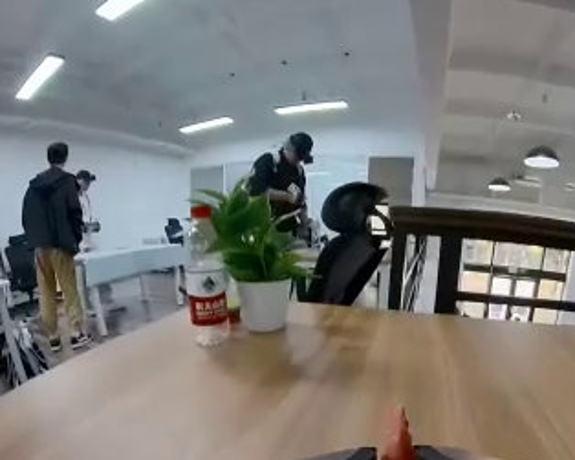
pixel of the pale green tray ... pale green tray not found
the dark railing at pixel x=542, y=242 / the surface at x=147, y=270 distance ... 3.482 m
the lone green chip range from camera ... not in frame
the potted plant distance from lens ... 0.481 m
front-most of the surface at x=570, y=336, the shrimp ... no shrimp visible
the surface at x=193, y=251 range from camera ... 0.464 m
